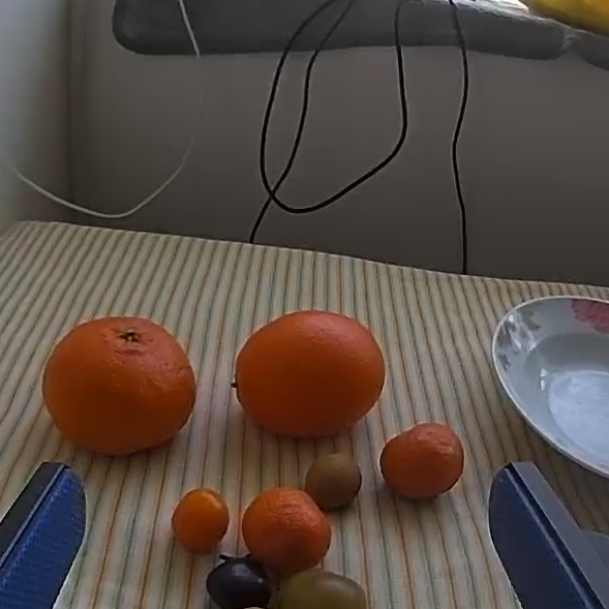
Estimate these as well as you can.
Input: To pan the camera from the greenish fruit at [322, 608] toward the mandarin at [422, 460], which way should it turn, right or left?
Output: right
Input: If the gripper drifted off the mandarin at [422, 460] and ended up over the tiny orange fruit at [200, 520], which way did it drift, right or left?
Output: left
Input: When handing tools across in bottom-to-top image order, which of the dark plum or the mandarin at [422, 460] passes over last?
Output: the mandarin
Input: Sliding the camera sideways to get the tiny orange fruit at [200, 520] out of the shot quickest, which way should it move, right or left?
Output: right
